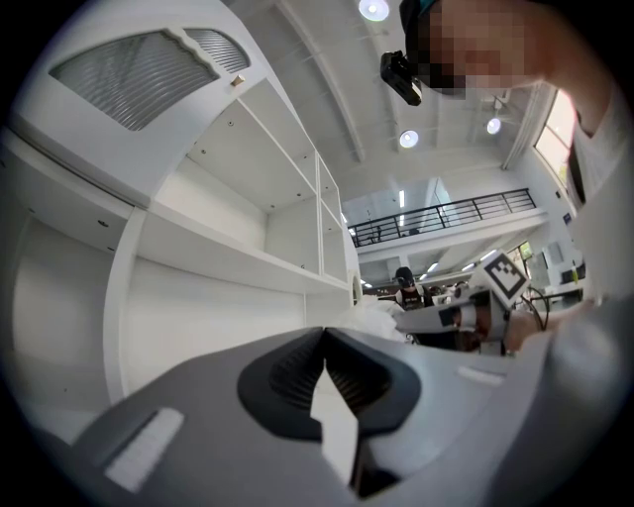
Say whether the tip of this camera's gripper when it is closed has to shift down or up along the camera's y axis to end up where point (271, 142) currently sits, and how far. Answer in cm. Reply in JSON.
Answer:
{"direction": "up", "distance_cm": 34.2}

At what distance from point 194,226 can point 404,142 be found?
4904 mm

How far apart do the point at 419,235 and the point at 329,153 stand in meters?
3.719

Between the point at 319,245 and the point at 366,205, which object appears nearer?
the point at 319,245

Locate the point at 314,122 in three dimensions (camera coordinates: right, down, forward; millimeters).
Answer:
(-130, -3600, 3384)

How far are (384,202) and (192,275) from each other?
6.176 m

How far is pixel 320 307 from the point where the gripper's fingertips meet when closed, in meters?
0.633

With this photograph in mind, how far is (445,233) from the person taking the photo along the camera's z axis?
3.311 metres

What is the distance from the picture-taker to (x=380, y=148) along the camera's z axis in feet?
12.420

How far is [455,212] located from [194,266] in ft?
20.028

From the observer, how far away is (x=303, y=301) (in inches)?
29.15

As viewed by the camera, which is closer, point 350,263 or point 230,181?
point 230,181

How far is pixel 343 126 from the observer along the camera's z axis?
11.417 ft

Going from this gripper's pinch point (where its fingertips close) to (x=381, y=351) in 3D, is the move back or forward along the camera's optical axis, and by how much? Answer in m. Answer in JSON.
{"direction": "back", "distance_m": 0.046}

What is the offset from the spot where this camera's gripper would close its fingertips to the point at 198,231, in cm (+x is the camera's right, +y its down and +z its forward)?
(-15.3, -7.8, 4.1)

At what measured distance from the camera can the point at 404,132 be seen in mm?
2982

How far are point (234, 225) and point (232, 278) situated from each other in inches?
7.61

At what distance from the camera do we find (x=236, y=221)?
18.46 inches

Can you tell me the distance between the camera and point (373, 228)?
189.19 inches

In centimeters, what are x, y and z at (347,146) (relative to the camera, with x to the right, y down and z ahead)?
(87.6, -332.0, 407.7)

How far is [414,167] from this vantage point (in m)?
3.994

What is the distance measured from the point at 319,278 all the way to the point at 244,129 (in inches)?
17.49

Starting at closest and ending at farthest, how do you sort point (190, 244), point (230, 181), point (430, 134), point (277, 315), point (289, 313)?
1. point (190, 244)
2. point (230, 181)
3. point (277, 315)
4. point (289, 313)
5. point (430, 134)

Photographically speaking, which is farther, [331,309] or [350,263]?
[350,263]

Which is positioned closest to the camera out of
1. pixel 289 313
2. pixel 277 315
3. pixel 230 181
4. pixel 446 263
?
pixel 230 181

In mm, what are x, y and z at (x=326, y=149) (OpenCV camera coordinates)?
(229, -3279, 4212)

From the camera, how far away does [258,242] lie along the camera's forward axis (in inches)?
21.55
